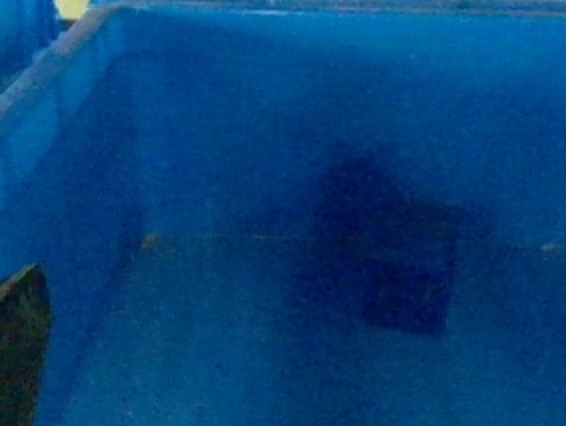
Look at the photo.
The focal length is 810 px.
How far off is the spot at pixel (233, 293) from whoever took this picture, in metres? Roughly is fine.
I'd estimate 0.49 metres.
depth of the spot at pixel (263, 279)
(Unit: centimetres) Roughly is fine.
Around 50 centimetres.
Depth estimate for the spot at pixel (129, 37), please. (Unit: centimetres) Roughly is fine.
Close to 48 centimetres.
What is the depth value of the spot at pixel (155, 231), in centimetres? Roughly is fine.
Maybe 54 centimetres.
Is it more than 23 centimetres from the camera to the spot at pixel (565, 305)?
yes
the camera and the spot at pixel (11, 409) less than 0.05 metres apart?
no
